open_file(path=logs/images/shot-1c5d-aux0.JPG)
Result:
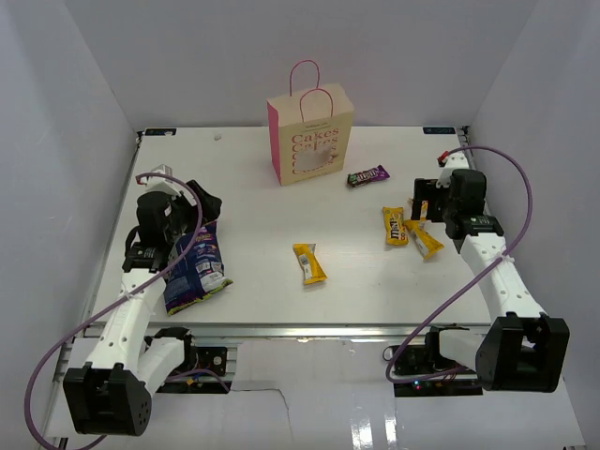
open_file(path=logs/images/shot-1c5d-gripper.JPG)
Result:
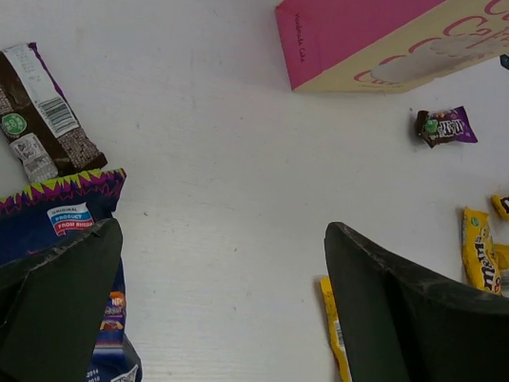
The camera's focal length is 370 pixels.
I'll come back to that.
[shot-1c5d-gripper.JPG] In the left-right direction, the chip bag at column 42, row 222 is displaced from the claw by 11.9 cm to the left.
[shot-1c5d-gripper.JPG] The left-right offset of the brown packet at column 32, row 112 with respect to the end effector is 15.1 cm to the left.
